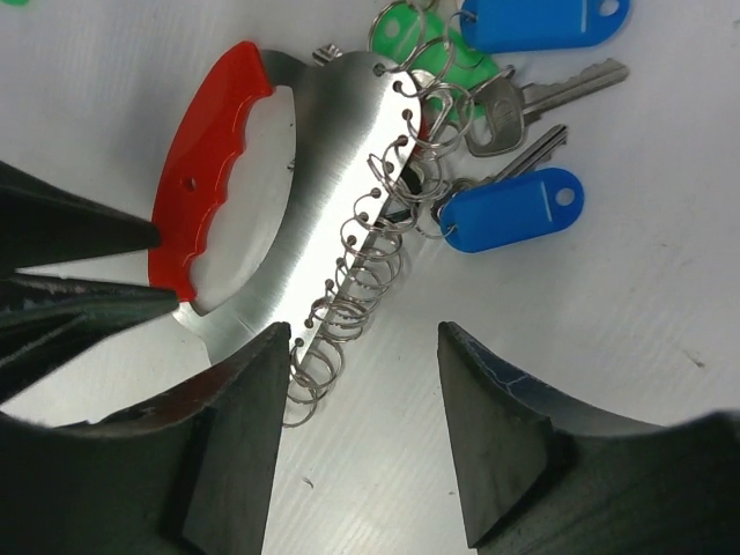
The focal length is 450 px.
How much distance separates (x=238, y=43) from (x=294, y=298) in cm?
10.0

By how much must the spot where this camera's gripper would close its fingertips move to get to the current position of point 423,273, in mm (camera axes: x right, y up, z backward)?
(22, 19, -23)

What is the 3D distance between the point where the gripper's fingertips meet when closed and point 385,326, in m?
0.034

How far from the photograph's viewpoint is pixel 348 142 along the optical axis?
0.541 feet

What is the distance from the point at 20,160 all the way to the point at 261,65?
131 mm

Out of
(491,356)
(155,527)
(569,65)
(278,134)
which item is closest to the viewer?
(155,527)

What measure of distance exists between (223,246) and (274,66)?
7.5 centimetres

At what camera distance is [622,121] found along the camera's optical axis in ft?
0.469

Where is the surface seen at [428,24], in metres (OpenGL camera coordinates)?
(0.019, 0.084, -0.148)

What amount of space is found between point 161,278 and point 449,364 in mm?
137

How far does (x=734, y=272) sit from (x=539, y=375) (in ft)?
0.235

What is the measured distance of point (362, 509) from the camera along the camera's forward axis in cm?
20.9

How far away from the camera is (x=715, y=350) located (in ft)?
0.504

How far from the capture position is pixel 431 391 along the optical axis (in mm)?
184

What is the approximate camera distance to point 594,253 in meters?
0.155

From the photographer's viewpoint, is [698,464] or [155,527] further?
[155,527]

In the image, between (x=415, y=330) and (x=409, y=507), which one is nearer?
(x=415, y=330)

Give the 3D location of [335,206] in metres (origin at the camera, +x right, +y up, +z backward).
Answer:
(-0.013, 0.028, -0.173)

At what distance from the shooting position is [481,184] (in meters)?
0.158

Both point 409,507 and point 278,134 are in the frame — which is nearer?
point 278,134

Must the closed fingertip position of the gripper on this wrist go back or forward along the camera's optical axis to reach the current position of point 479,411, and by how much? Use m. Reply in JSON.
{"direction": "back", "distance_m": 0.056}

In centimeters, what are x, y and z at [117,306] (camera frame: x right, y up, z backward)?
(-8.5, -0.9, -15.2)

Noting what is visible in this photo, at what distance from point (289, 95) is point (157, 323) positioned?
0.121 m

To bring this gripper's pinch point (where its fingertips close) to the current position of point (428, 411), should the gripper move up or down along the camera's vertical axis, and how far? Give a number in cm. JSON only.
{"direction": "down", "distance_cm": 3.8}

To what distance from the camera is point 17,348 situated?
0.140m

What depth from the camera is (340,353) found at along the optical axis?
19.0 centimetres

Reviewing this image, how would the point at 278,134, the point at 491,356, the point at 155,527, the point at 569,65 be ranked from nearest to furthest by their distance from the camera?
1. the point at 155,527
2. the point at 491,356
3. the point at 569,65
4. the point at 278,134
